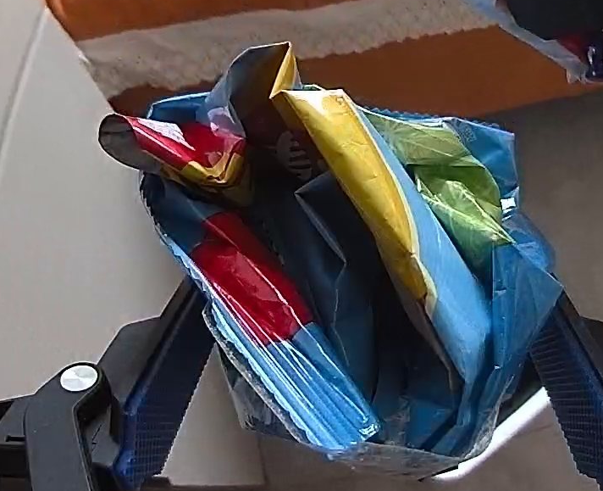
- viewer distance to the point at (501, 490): 67.3 cm
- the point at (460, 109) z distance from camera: 78.6 cm
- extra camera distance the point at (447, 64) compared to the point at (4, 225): 39.5 cm
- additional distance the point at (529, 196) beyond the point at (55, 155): 50.8 cm
